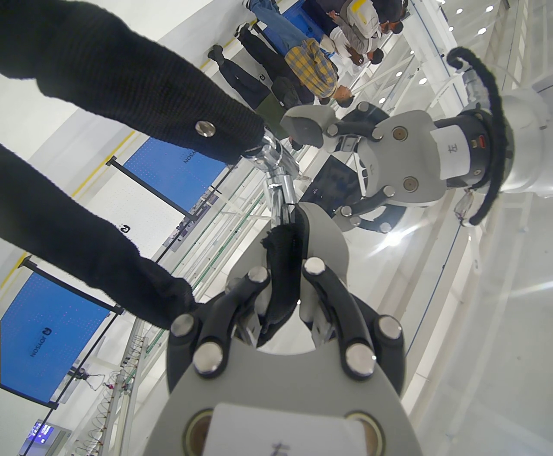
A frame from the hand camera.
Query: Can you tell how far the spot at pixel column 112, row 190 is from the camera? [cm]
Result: 229 centimeters
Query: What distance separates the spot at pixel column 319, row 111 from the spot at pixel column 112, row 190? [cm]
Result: 299 centimeters
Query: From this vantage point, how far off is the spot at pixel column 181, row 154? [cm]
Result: 261 centimeters
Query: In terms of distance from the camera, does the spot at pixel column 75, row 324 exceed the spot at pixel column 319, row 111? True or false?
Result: true
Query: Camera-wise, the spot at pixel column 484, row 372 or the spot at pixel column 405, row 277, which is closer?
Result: the spot at pixel column 484, row 372
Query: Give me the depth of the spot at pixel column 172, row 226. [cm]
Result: 249 centimeters
